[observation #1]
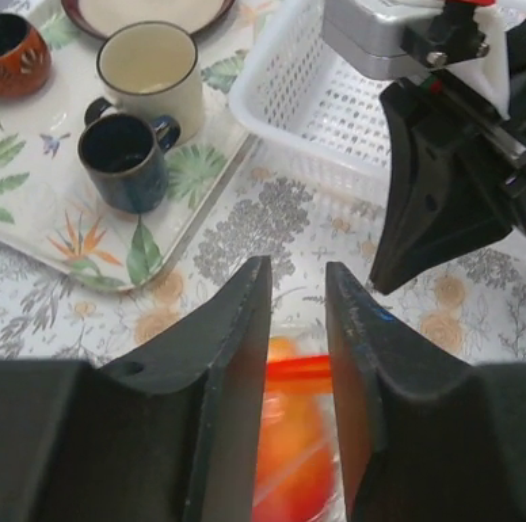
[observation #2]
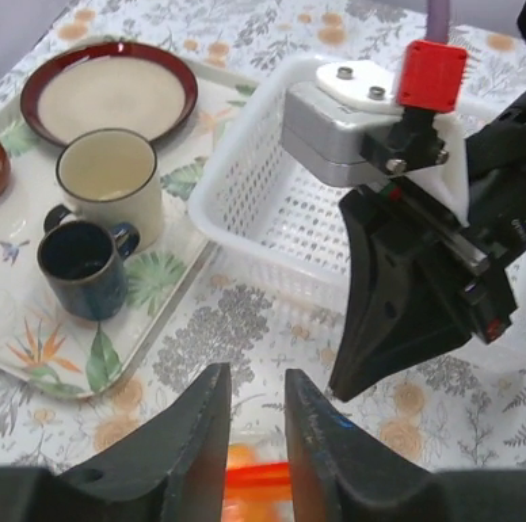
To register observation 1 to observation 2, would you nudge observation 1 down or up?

down

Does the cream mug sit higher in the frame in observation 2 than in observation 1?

no

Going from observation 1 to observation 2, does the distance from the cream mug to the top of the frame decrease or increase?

increase

